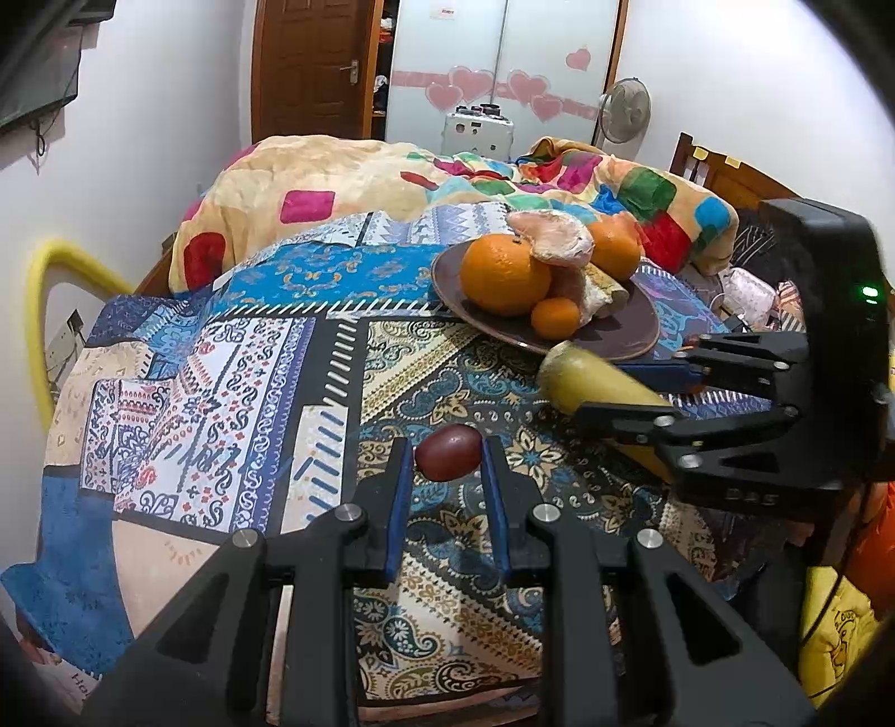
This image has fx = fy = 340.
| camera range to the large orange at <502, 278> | 218 millimetres |
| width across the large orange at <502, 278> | 62 millimetres |
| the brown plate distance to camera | 248 millimetres |
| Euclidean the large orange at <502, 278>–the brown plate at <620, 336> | 110 millimetres |
